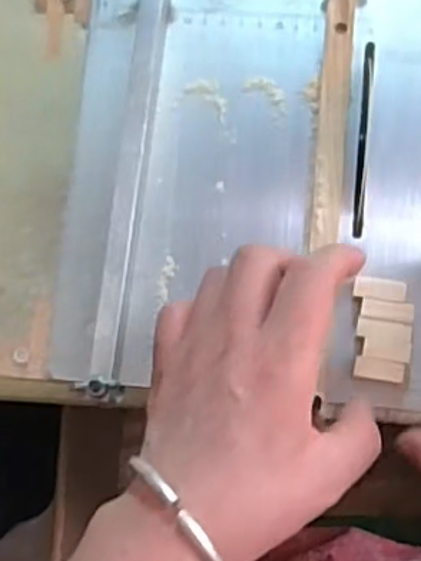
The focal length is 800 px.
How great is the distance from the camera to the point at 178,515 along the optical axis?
29.8 centimetres

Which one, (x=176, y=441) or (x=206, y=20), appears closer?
(x=176, y=441)

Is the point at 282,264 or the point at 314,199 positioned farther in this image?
the point at 314,199

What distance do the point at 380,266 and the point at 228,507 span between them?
0.164m

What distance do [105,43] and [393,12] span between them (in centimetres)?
15.5

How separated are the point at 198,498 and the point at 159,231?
16.6 centimetres

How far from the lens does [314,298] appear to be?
1.091 ft

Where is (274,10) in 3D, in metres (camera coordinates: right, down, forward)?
(0.035, -0.144, 0.444)

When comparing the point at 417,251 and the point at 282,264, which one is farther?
the point at 417,251

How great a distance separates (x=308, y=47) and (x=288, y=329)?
181 mm

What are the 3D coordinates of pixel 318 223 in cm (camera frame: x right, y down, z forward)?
(5.5, -2.9, 41.0)

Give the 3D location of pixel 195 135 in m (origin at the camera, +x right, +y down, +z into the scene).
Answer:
(-0.008, -0.076, 0.433)

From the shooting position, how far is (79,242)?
1.395 feet

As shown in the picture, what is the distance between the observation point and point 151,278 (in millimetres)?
418

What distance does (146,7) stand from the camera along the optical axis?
0.434m

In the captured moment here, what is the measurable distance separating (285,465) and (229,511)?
0.030m

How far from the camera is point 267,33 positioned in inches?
17.40

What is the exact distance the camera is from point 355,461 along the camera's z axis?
33.9 centimetres

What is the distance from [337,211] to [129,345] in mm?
127

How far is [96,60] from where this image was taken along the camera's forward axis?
447 mm

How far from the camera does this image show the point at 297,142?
42.7 cm
